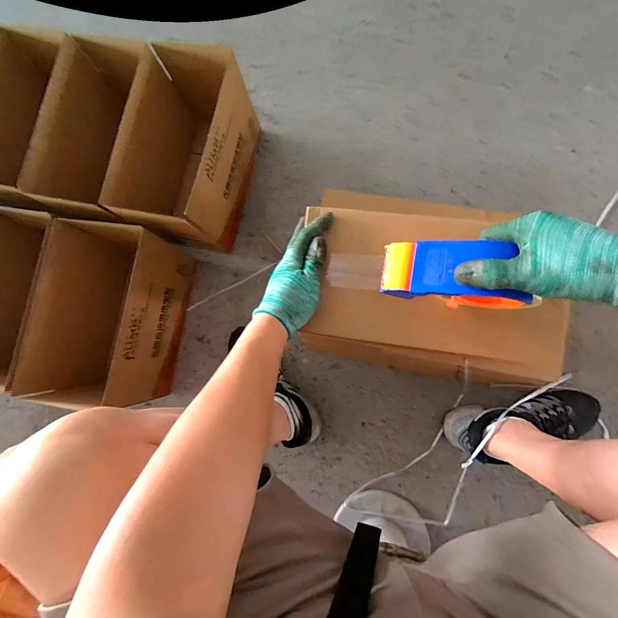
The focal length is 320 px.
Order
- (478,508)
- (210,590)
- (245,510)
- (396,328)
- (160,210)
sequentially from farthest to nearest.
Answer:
(160,210) → (478,508) → (396,328) → (245,510) → (210,590)

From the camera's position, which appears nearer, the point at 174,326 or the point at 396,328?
the point at 396,328

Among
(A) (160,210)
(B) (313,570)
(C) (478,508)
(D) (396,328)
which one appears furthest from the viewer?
(A) (160,210)

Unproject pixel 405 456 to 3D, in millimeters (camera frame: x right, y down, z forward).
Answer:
(212, 323, 701)

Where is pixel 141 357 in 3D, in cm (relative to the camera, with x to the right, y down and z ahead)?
(-33.0, 9.6, 63.0)

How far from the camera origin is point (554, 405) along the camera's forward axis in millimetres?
607

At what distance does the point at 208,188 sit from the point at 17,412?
0.695 m

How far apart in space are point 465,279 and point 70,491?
39.3cm

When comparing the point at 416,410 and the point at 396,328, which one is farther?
the point at 416,410

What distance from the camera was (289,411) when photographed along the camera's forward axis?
24.06 inches

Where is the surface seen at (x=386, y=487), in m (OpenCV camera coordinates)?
(0.166, 0.385, 0.686)

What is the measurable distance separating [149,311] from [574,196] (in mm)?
951

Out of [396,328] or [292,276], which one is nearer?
[292,276]

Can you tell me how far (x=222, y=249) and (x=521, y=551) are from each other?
0.740 metres

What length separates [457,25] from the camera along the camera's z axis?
0.773m

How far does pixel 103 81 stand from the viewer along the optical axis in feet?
2.368

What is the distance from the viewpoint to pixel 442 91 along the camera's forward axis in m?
0.780

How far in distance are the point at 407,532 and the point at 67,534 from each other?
0.619m

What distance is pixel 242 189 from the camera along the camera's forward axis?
761mm

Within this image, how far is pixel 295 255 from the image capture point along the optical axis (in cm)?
41.4

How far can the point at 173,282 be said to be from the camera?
706mm

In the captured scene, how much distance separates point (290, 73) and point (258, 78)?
0.286ft

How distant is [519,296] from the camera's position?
0.303 m
